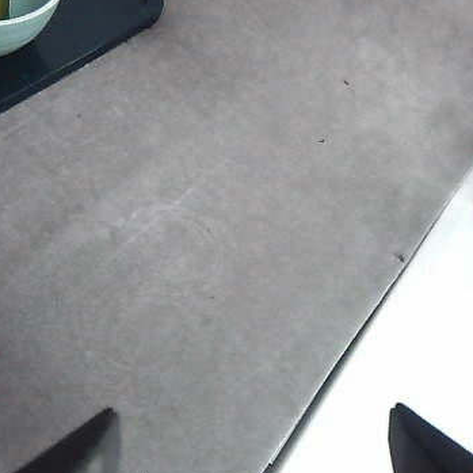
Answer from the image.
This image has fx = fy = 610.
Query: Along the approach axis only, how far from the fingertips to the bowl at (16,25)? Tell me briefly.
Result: Approx. 26.0 cm.
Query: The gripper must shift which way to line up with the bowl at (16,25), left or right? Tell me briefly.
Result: Left, as far as I can tell.
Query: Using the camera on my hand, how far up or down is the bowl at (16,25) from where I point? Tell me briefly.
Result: 8.1 cm up in the tool frame.
